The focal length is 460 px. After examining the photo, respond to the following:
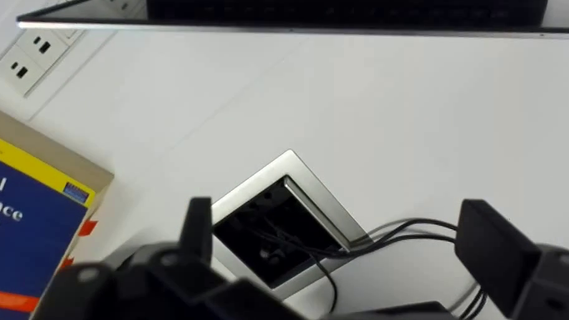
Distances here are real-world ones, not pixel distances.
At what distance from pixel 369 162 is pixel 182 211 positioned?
206 mm

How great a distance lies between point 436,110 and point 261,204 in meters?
0.199

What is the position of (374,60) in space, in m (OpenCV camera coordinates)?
(0.081, -0.091, 0.427)

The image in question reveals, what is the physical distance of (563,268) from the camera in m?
0.118

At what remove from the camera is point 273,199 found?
49.0 cm

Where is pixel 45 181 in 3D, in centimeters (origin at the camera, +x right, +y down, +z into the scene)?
(-22.7, 2.1, 41.7)

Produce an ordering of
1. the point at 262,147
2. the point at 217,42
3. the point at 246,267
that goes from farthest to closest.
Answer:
the point at 246,267, the point at 262,147, the point at 217,42

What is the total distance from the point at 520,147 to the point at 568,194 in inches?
3.09

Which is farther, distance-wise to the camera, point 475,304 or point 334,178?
point 475,304

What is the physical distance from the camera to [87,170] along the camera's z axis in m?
0.445

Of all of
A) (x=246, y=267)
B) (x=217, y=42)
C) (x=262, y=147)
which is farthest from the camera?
(x=246, y=267)

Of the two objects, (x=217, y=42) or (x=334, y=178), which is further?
(x=334, y=178)

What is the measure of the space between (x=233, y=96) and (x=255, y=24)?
0.805ft

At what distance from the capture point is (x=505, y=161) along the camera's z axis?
47.6 centimetres

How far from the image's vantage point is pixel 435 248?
0.526 meters

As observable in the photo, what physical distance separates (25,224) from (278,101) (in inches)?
10.93

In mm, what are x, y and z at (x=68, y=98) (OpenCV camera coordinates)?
(-212, -60, 434)

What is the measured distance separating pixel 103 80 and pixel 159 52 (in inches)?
2.47

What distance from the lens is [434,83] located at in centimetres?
43.7

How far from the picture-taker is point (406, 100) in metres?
0.445

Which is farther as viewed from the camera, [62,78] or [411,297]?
[411,297]

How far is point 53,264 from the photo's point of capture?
0.453 metres

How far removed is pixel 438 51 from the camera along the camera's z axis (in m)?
0.425
